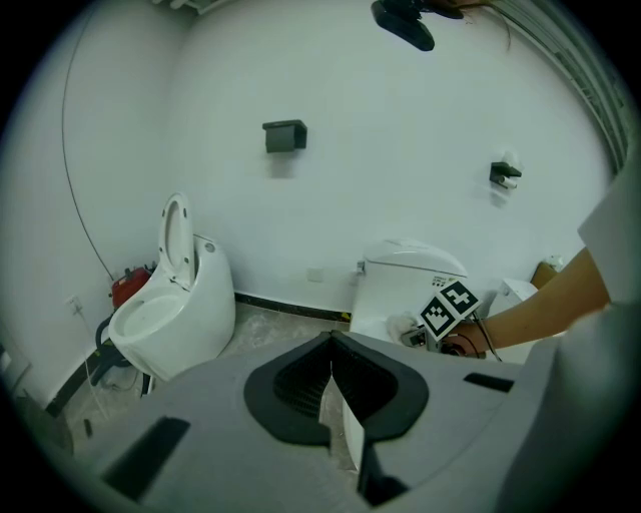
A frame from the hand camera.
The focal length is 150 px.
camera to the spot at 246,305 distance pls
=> Seen from the camera, the spot at 246,305 lies at a depth of 1.049 meters.
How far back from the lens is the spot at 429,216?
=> Measured from the camera, the spot at 429,216 is 0.639 meters away.
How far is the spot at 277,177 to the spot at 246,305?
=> The Euclidean distance from the spot at 277,177 to the spot at 246,305 measures 0.915 meters.
